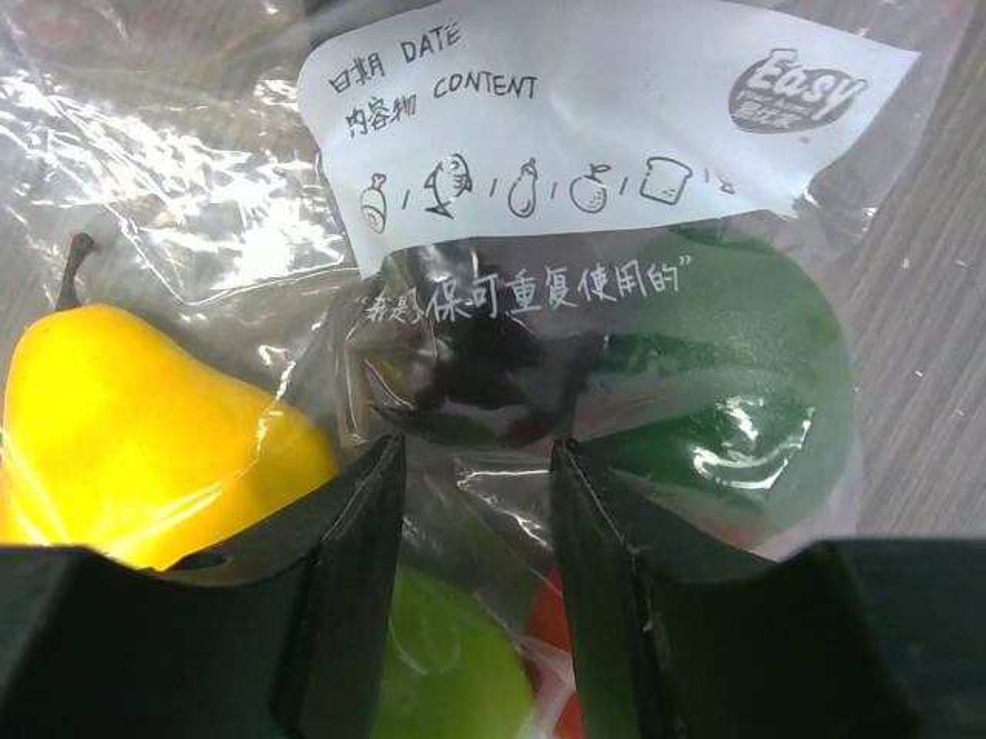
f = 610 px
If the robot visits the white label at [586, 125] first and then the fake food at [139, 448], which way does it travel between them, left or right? left
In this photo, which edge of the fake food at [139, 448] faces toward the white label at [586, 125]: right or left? right
